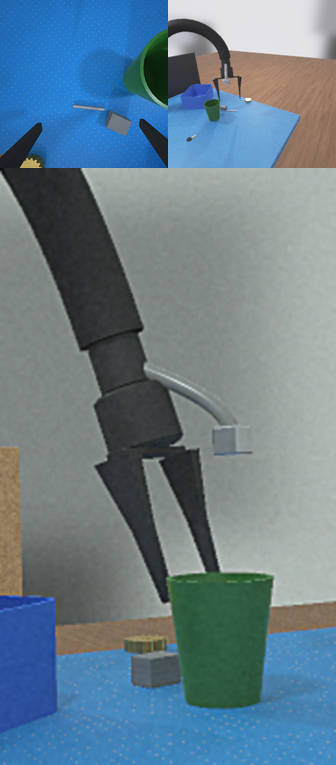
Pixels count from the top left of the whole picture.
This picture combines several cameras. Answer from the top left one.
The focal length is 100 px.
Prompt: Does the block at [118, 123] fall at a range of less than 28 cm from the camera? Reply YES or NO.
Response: YES

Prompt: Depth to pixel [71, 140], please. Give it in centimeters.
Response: Approx. 17.8 cm

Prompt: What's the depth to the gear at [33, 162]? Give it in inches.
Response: Approx. 6.7 in

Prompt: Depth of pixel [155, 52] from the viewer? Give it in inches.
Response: Approx. 4.9 in

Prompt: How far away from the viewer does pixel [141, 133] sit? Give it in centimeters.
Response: Approx. 16.6 cm

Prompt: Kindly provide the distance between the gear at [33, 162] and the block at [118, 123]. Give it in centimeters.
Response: Approx. 15.2 cm

